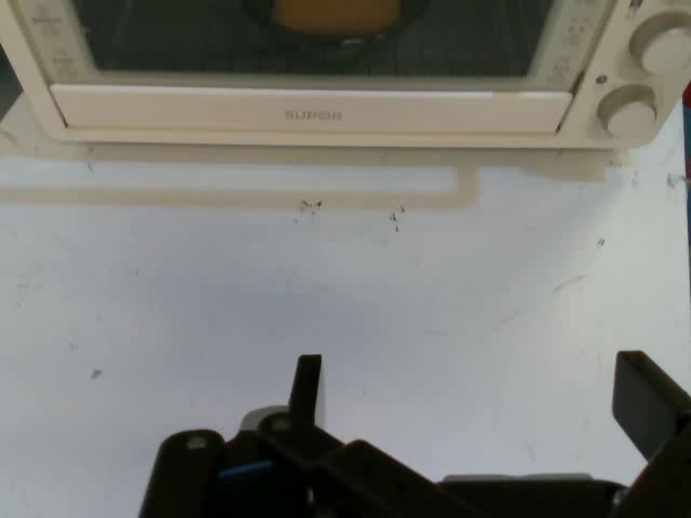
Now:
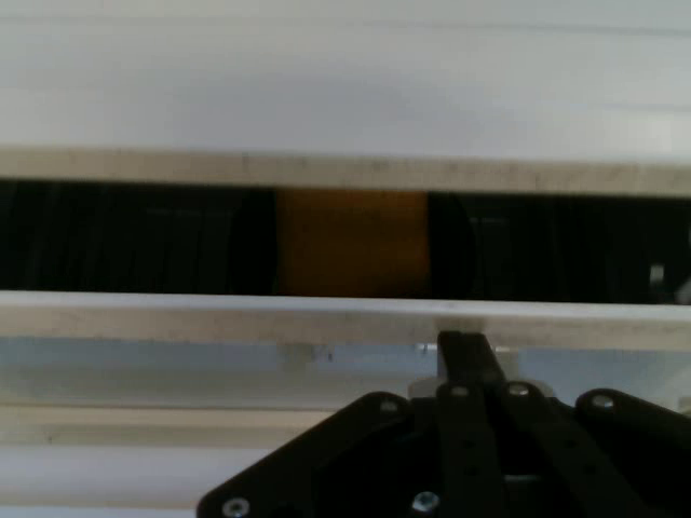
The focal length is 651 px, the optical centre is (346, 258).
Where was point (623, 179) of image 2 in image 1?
out of view
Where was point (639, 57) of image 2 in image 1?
out of view
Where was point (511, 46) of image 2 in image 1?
out of view
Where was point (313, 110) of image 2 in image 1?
out of view
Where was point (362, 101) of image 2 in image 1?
out of view
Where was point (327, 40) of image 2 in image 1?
out of view
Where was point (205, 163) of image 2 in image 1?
out of view
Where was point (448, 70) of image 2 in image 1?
out of view
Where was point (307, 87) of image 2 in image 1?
out of view
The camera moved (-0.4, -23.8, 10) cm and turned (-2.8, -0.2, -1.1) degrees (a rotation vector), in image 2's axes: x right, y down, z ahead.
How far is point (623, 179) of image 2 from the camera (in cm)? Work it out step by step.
Same point in image 1: out of view, so can't triangulate
Depth by eye ≈ 20.2 cm
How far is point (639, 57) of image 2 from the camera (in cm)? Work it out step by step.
Same point in image 1: out of view, so can't triangulate
Depth by eye ≈ 21.6 cm
